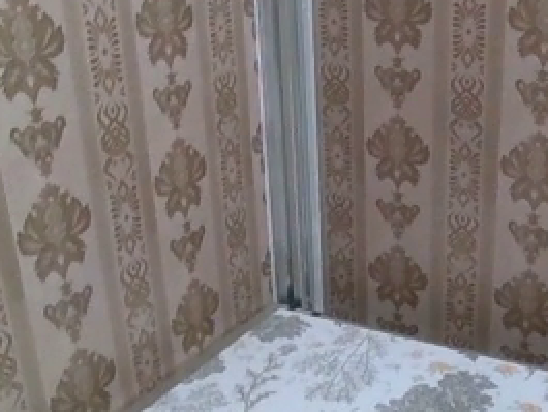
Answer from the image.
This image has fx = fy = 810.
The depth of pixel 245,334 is 79.1 centimetres.
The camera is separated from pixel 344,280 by 87.7 centimetres.
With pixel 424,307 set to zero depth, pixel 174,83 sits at -11.3 centimetres.
